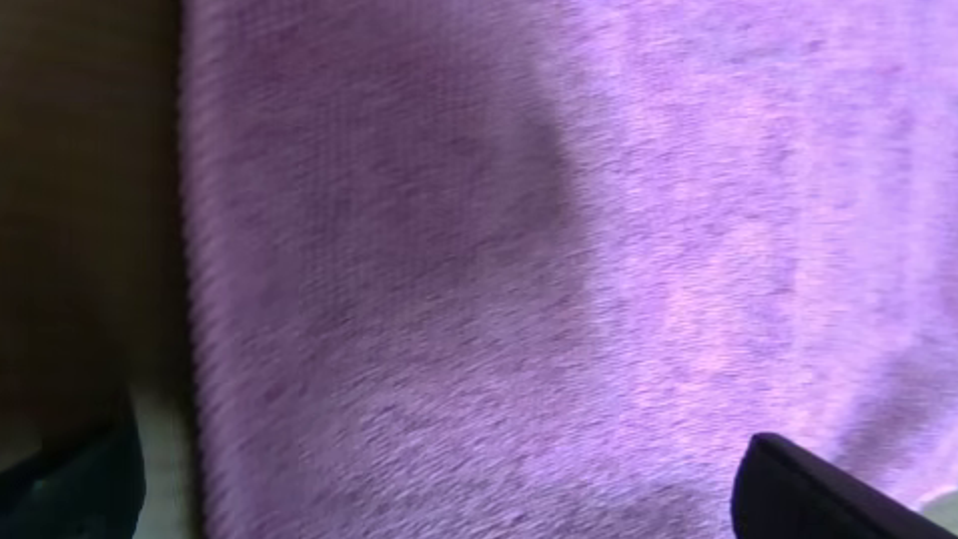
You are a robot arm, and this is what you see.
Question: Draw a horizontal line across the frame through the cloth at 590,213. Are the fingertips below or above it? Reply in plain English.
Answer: The fingertips appear below the cloth at 590,213 in the frame.

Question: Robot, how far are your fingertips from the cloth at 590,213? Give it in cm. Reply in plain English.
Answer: The gap between the jaw tips and the cloth at 590,213 is about 7.0 cm.

